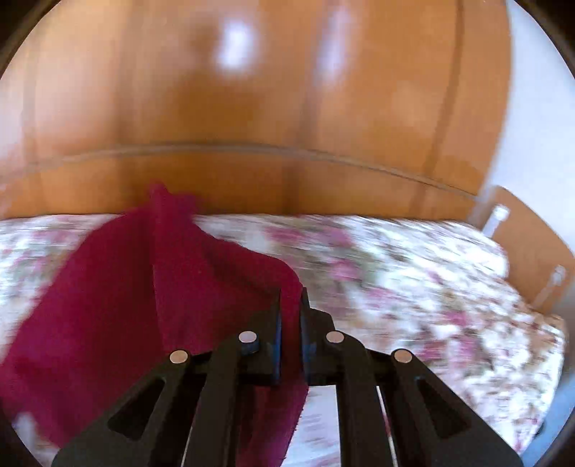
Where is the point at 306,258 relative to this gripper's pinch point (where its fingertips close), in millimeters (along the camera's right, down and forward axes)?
(33, -7, 276)

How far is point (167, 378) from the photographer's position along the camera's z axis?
0.054 m

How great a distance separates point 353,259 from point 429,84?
50.9 cm

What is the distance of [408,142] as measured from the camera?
0.482m

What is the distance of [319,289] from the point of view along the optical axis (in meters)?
0.351

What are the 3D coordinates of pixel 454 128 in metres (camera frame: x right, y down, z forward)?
(0.503, -0.344, 0.460)

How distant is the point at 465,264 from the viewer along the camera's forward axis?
19.06 inches

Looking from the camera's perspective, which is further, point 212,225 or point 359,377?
point 212,225

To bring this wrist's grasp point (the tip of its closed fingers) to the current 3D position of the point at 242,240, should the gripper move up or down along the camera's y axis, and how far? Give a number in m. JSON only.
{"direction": "up", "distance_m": 0.039}

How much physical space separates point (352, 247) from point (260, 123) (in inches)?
12.81

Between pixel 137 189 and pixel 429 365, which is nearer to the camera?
pixel 429 365

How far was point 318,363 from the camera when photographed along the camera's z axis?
0.227 feet

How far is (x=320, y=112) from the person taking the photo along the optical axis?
0.415 meters

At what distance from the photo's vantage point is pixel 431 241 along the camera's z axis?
536 millimetres

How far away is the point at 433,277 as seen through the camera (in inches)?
16.76

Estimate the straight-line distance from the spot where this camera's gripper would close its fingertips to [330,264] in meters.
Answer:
0.283

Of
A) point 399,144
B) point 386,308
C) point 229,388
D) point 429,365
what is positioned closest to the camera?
point 229,388

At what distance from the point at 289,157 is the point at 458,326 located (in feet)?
1.653

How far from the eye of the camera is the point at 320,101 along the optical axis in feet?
1.308

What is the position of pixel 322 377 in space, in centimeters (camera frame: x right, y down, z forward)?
(1.2, 4.7, 6.6)

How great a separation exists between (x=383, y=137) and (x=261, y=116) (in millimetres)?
298

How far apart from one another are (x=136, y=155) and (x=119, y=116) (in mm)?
108

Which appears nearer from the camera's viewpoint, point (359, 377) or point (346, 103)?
point (359, 377)

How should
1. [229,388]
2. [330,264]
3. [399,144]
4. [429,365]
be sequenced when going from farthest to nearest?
[399,144] → [330,264] → [429,365] → [229,388]

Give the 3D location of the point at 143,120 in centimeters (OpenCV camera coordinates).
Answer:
(-30.6, -25.8, 34.4)

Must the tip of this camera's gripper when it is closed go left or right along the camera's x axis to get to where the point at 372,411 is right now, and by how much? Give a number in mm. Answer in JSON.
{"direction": "right", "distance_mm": 21}

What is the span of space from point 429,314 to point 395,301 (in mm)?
80
